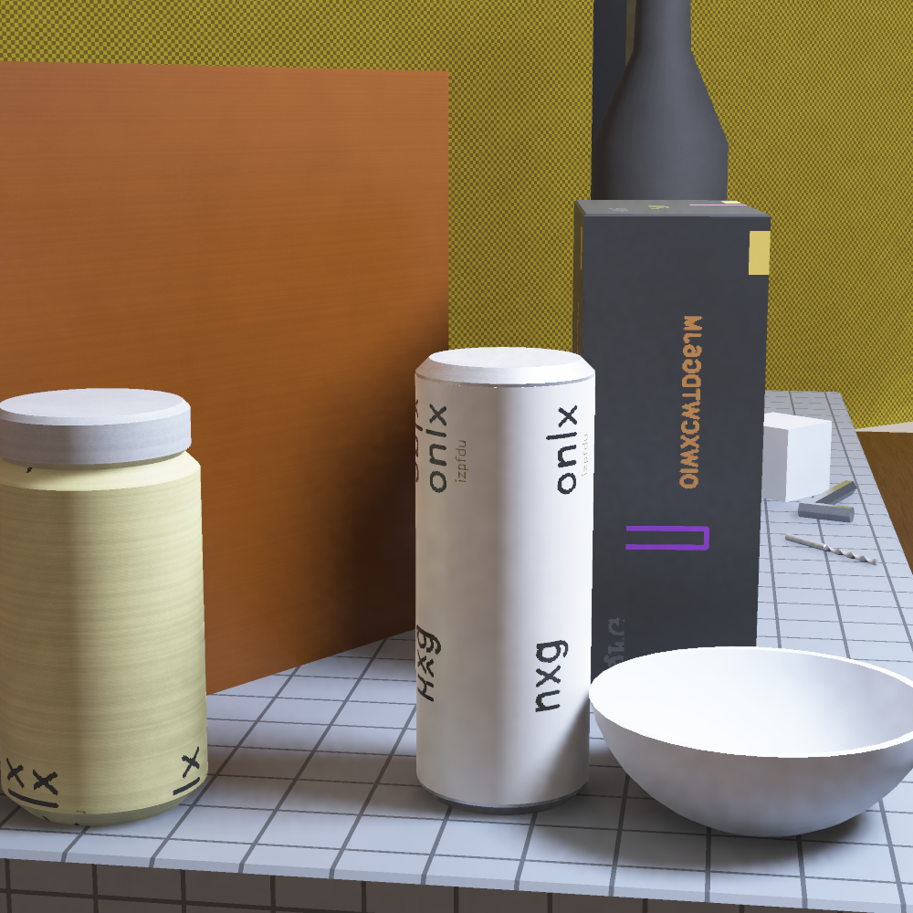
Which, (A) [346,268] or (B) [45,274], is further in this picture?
(A) [346,268]

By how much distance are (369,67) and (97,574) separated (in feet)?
12.158

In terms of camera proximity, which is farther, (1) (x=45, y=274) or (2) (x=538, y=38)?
(2) (x=538, y=38)

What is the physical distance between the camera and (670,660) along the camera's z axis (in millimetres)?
580

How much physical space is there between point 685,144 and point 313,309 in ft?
1.239

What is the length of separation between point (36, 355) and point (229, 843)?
0.167m

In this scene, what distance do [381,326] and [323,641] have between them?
0.400 ft

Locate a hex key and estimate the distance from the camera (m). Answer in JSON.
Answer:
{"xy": [828, 506], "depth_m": 0.922}

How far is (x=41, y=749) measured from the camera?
523 mm

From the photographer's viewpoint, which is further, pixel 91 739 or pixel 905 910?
pixel 91 739

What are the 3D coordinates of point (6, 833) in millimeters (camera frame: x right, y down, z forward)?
(-130, 109, 525)

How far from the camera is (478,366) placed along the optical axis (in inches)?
20.31

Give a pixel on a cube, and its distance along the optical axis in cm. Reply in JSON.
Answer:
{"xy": [795, 456], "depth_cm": 96.6}

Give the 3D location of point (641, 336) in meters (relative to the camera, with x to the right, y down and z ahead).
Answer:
(0.063, -0.041, 0.619)

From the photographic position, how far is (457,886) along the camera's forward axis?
1.622ft

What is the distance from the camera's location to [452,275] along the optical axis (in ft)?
14.151

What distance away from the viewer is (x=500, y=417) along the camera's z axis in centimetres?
51.2

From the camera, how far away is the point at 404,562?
721 millimetres

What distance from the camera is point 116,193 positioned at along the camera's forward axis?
0.590 metres
